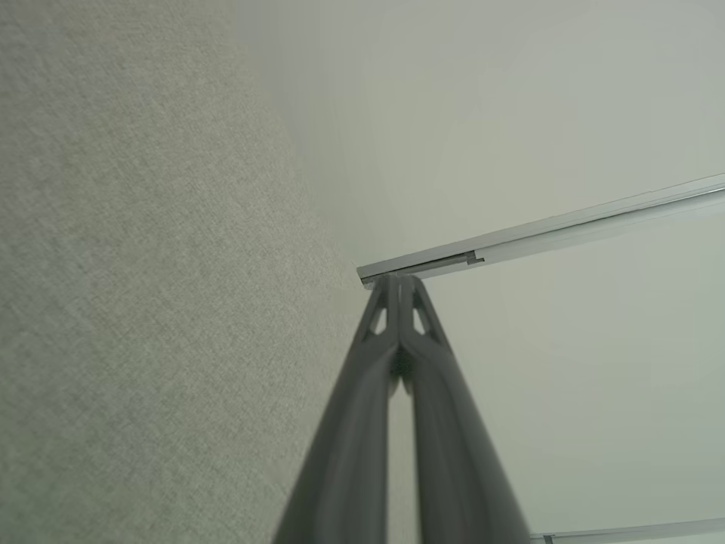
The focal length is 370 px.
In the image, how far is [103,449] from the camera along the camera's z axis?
0.511ft

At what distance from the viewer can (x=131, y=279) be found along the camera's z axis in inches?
7.16

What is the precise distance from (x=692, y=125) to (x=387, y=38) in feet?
1.680

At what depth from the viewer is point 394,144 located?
2.103 feet

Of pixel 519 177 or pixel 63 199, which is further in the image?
pixel 519 177

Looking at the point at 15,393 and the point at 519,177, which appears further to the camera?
the point at 519,177

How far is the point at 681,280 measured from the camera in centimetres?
58.9

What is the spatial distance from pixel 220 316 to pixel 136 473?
0.275 feet

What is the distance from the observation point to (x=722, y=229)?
1.759ft

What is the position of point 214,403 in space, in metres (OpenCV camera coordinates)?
(-0.077, 0.069, 0.206)

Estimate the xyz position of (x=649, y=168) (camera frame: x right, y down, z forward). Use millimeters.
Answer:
(485, -175, 561)

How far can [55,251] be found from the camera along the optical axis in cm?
15.7

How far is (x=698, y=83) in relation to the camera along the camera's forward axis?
19.13 inches

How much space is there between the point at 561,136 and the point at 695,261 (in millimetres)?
328

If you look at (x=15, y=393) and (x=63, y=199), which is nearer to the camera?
(x=15, y=393)

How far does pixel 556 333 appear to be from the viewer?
711 mm

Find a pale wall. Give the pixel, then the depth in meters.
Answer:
(606,114), 0.539 meters

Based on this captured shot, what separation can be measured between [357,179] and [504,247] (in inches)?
12.15
